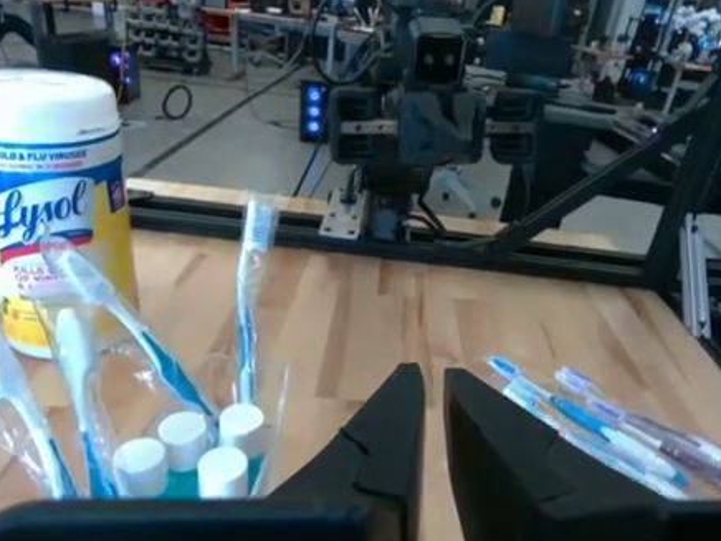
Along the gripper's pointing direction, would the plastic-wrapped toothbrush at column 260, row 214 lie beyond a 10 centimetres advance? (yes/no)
Yes
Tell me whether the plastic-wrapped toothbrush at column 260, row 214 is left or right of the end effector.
Left
